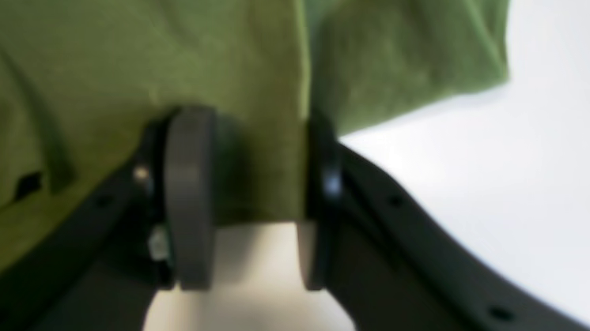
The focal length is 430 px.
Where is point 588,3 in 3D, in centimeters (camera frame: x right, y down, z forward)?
(9.2, -5.1, 14.5)

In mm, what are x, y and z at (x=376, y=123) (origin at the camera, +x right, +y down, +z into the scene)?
(24, -13, 136)

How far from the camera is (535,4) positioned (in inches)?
5.71

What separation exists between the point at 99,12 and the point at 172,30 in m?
0.021

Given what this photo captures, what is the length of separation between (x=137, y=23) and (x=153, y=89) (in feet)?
0.063

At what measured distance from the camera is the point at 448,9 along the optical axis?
0.383 ft

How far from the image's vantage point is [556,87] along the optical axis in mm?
145

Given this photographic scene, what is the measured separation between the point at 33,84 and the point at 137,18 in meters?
0.037

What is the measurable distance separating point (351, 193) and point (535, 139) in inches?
3.40

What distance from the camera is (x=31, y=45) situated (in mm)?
118

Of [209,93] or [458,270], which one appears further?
[209,93]

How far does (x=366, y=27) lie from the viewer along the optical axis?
0.120m

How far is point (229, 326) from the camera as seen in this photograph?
14.4cm

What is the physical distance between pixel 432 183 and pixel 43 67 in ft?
0.408

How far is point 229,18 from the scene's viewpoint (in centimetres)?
12.0

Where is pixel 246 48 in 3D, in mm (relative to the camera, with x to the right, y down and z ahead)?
(-14, -33, 121)

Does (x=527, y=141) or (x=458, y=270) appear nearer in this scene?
(x=458, y=270)

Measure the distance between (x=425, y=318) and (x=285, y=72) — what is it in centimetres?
7.4

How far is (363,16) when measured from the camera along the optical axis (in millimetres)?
121

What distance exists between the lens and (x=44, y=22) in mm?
117
